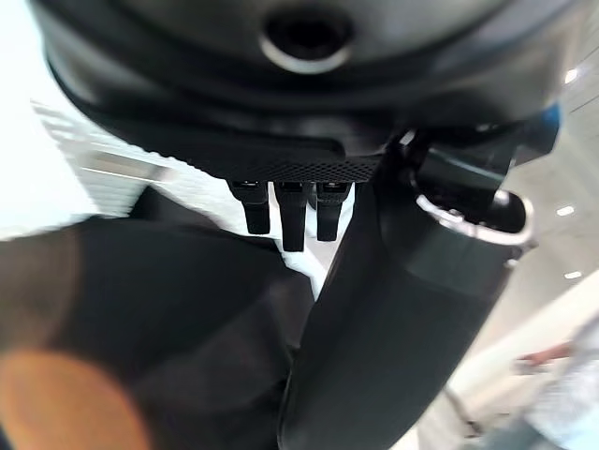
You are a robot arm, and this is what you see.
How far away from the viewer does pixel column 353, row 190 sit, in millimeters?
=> About 143 millimeters
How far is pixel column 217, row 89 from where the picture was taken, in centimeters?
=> About 4.8 centimeters
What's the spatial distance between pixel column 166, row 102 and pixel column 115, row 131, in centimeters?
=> About 1.6 centimeters
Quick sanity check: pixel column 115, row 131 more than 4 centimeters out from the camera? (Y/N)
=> Y
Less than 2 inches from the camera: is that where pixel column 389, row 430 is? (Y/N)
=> N
